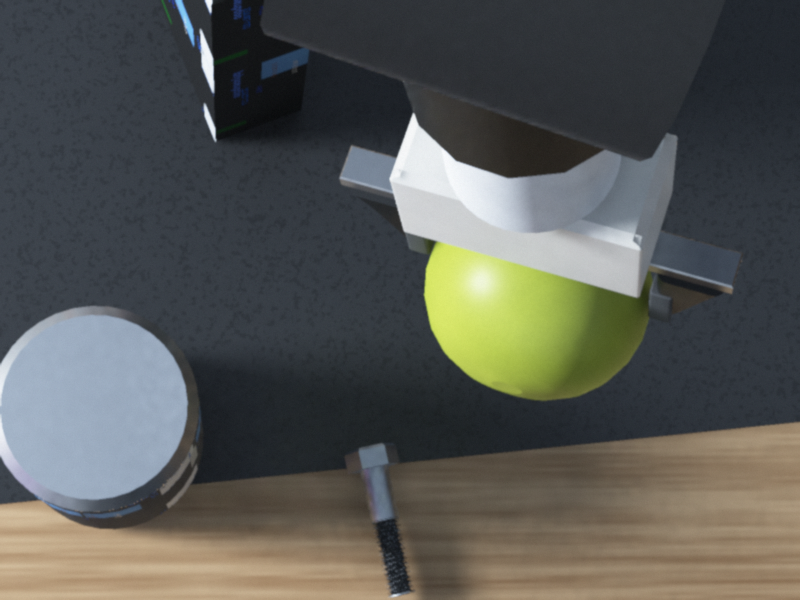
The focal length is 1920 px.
The z-distance from the camera to the bolt at (382,509) is 78.0 cm.
Relative to the camera, the can at (100,417) sits at a depth of 68.2 cm.
Going straight from the surface at (355,406) to the bolt at (382,509) covers 4.7 cm.
Measured point to point, the surface at (389,304) and the can at (100,417) are 16.9 cm apart.
